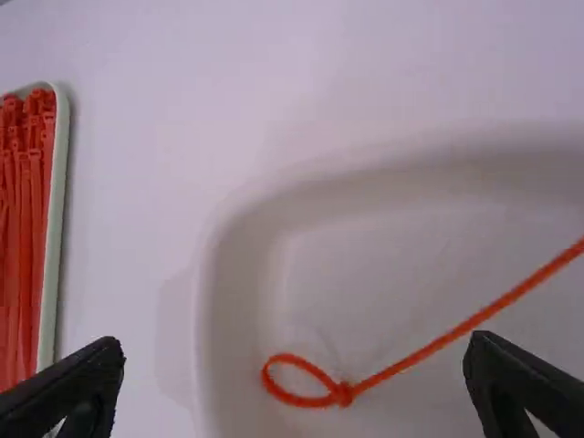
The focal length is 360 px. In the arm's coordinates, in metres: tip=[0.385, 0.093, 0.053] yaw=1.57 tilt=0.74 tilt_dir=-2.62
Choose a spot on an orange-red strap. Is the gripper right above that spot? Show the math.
Orange-red strap: pixel (341, 392)
Where the gripper would land: (370, 323)
Offset right in the image ≈ -0.015 m
Offset up in the image ≈ -0.033 m
Image right, in the arm's axes = (cos(yaw), sin(yaw)) = (cos(1.57), sin(1.57)) = (0.001, 1.000)
Image up, in the arm's axes = (-sin(yaw), cos(yaw)) = (-1.000, 0.001)
Move = offset right × image right + offset up × image up = -0.015 × (0.001, 1.000) + (-0.033) × (-1.000, 0.001) = (0.033, -0.015) m
Target = tip + move = (0.385, 0.093) + (0.033, -0.015) = (0.418, 0.078) m
Distance to move = √(0.033² + (-0.015)²) = 0.036 m
Lined up (within 0.02 m)? 0.036 ≥ 0.02, so no
